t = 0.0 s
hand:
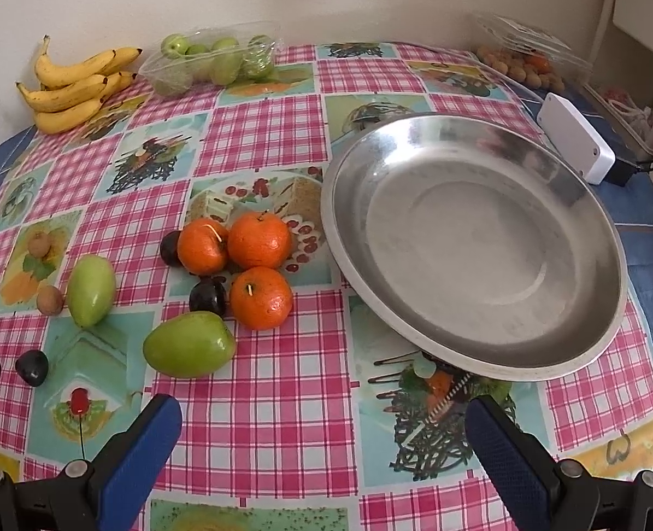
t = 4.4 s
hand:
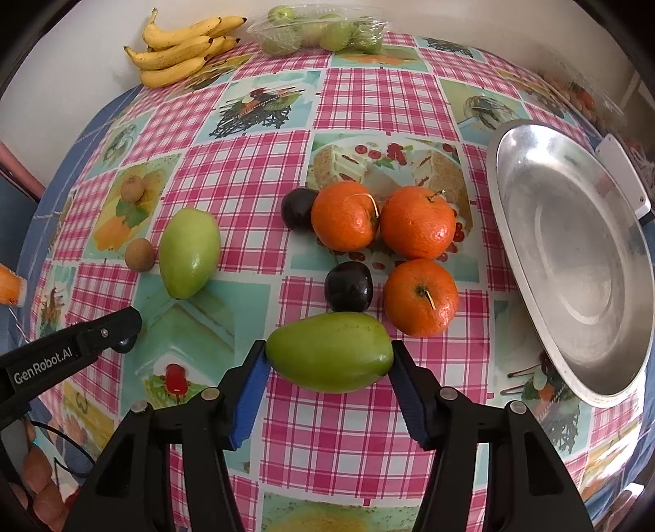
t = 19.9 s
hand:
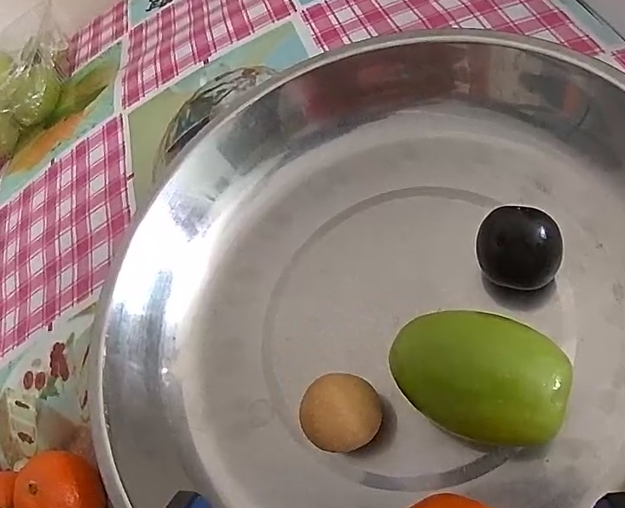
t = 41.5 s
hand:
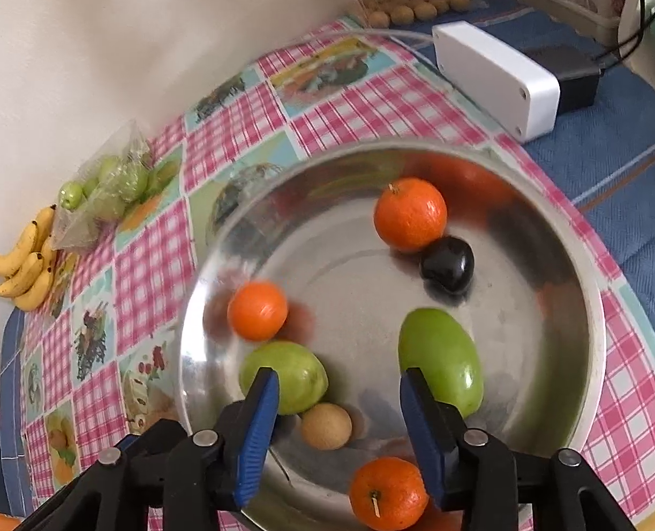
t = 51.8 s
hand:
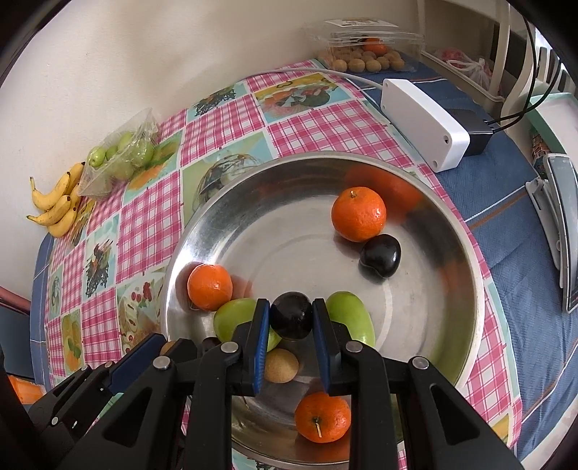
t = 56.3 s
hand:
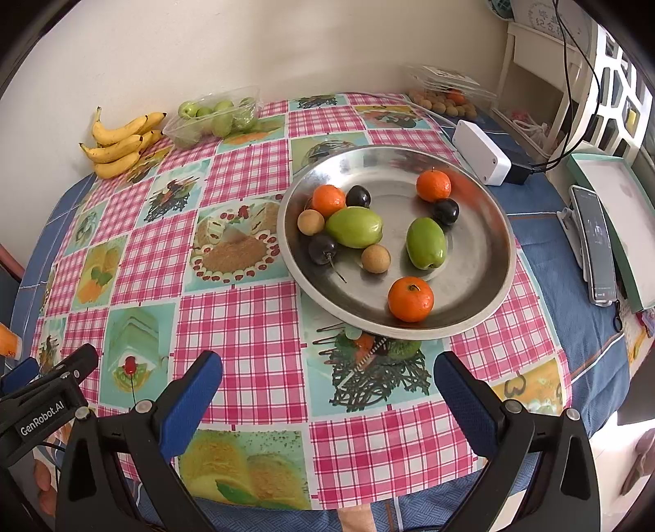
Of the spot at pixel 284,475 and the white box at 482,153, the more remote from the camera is the white box at 482,153.
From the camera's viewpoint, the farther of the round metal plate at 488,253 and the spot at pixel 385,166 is the spot at pixel 385,166.
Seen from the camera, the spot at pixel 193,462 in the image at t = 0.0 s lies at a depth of 14.9 cm.
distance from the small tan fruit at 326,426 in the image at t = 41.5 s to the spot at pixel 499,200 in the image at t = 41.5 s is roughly 14.8 cm
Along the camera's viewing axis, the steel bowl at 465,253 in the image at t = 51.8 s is 11.3 cm out.
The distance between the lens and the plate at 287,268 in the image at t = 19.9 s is 20.5 cm.
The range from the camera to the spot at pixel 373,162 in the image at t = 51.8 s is 15.5 cm.
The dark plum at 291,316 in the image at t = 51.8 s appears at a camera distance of 11.4 cm.
